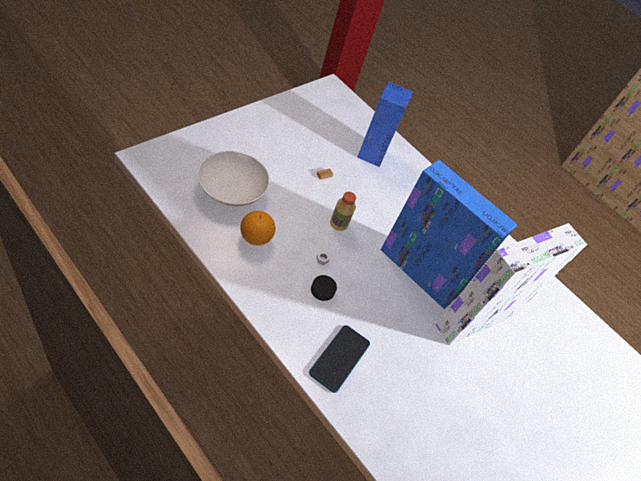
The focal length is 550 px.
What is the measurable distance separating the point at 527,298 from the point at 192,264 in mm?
1404

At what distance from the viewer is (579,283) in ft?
8.65

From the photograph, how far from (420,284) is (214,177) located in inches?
21.35

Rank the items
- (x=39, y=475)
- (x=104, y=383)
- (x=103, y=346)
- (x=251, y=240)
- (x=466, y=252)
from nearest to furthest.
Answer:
1. (x=103, y=346)
2. (x=104, y=383)
3. (x=466, y=252)
4. (x=251, y=240)
5. (x=39, y=475)

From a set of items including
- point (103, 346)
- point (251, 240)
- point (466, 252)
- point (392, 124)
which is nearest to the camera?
point (103, 346)

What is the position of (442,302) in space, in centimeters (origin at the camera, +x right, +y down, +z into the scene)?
(27.3, 13.9, 123.6)

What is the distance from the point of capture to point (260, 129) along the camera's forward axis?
1.46 m

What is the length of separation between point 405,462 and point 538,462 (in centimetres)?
27.5

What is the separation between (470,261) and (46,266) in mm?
782

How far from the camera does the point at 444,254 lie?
116.0cm

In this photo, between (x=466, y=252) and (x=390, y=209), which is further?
(x=390, y=209)

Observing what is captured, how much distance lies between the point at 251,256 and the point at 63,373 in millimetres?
748

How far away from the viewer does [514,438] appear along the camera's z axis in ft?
3.60

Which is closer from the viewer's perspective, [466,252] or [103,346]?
[103,346]

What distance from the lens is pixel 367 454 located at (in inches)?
39.83

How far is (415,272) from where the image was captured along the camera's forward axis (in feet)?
4.11

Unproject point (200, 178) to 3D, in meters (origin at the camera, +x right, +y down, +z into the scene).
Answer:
(-0.274, -0.142, 1.265)

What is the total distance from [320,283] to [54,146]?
1762 millimetres

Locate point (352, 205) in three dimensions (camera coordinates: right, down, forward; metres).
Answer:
(0.074, -0.079, 1.255)

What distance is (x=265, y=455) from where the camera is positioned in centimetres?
184.5

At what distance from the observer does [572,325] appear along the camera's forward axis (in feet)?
4.27

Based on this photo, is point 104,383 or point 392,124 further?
point 392,124

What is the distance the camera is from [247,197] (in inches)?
51.22
